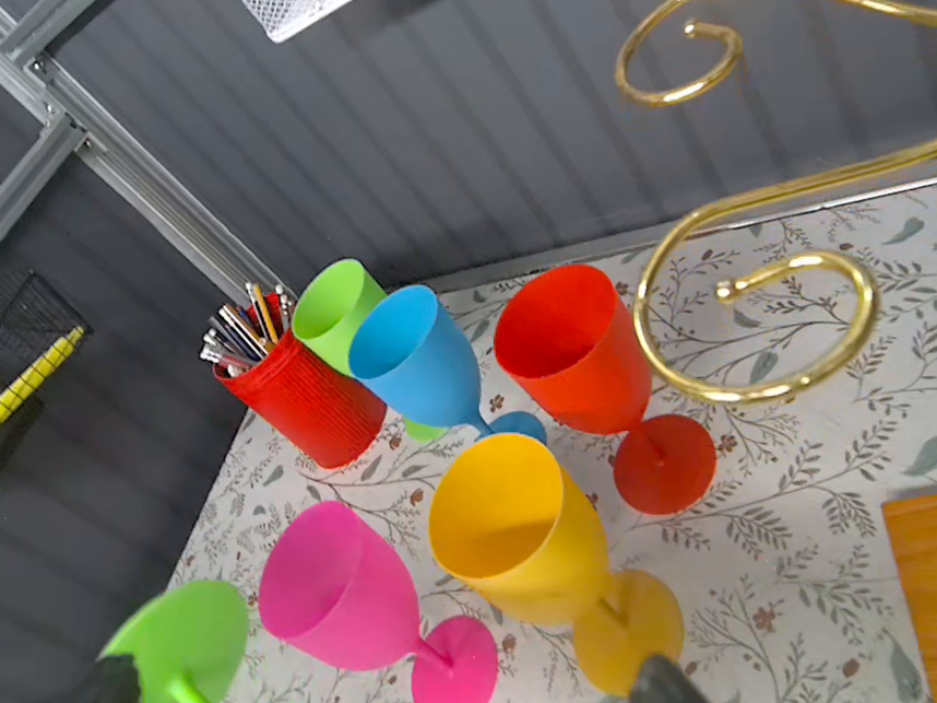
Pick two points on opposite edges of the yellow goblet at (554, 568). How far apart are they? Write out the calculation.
Actual size ≈ 6.7 cm
Opposite edges: (504, 612), (602, 527)
Size in the image = √((602 − 504)² + (612 − 527)²) = 130 px
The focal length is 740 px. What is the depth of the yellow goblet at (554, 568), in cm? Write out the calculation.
Distance = focal length × actual size ÷ size in the image = 740 × 6.7 ÷ 130 = 38.1 cm
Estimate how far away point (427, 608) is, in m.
0.592
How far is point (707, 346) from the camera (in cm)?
57.2
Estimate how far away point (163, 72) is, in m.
0.795
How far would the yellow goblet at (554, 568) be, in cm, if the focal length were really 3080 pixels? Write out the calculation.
Distance = focal length × actual size ÷ size in the image = 3080 × 6.7 ÷ 130 = 158.7 cm
